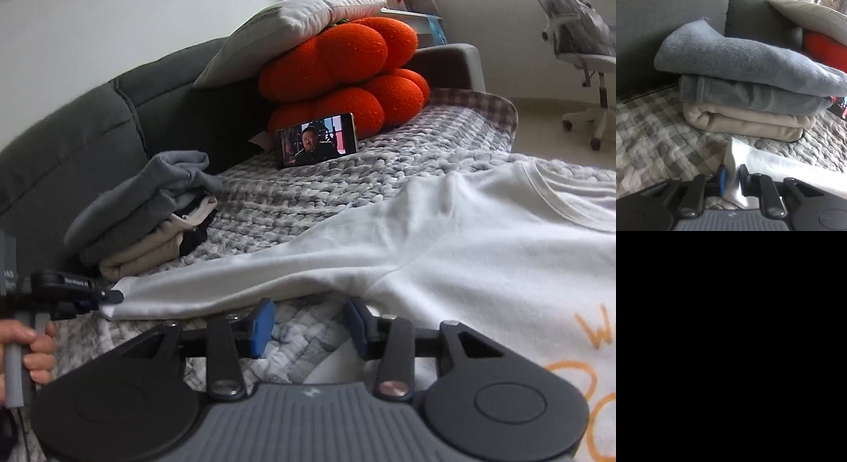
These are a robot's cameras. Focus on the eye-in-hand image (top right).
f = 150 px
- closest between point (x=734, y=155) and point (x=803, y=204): point (x=803, y=204)
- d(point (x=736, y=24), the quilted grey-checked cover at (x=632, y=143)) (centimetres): 40.1
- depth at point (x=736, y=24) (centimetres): 38.5
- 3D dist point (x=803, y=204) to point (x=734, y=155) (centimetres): 10.3
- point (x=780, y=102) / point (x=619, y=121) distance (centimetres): 22.2
